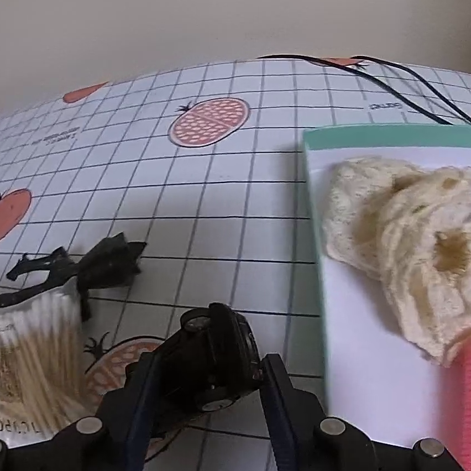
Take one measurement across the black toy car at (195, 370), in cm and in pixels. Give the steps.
True span: about 3.0 cm
Opposite edges: (177, 330), (214, 410)
Span in pixels = sqrt((214 - 177)^2 + (410 - 330)^2) = 88 px
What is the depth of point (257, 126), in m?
0.24
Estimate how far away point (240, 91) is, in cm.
27.6
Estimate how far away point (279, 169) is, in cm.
21.2
